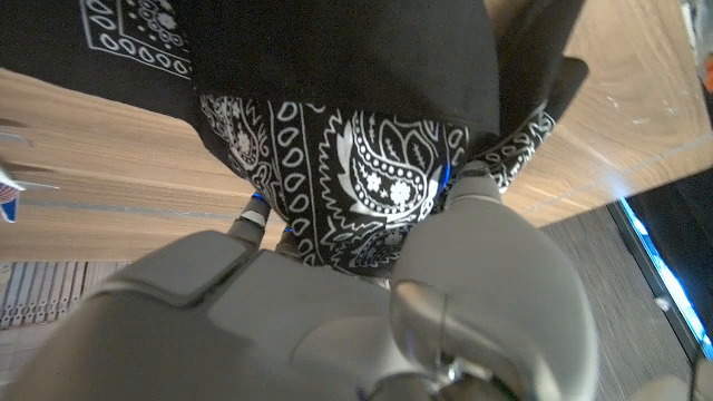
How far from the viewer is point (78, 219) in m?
0.35

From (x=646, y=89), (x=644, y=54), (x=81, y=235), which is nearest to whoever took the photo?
(x=644, y=54)

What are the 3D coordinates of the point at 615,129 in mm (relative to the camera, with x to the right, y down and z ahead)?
(304, -88, 297)

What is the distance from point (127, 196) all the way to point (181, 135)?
6.00 inches

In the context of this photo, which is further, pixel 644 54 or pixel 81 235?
pixel 81 235

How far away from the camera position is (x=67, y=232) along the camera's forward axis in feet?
1.23

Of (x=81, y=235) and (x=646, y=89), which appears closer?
(x=646, y=89)

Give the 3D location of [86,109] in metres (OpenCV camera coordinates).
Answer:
(-0.221, -0.074, 0.199)

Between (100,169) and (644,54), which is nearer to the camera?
(644,54)

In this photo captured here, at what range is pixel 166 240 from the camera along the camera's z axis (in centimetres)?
43.7

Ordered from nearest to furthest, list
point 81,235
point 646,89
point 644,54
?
point 644,54 < point 646,89 < point 81,235

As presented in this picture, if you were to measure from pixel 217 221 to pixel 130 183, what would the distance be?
0.12m

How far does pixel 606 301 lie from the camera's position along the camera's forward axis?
1.32 metres

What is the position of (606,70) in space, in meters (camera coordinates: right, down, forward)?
(0.216, -0.113, 0.218)

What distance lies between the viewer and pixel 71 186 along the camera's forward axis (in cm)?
28.3

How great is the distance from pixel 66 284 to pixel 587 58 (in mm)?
833

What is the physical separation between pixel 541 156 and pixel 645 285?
5.061 ft

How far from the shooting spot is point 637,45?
0.20 meters

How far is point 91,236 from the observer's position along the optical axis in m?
0.40

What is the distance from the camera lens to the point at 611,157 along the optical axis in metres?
0.35

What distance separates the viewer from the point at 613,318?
129.2cm

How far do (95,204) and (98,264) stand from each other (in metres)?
0.29
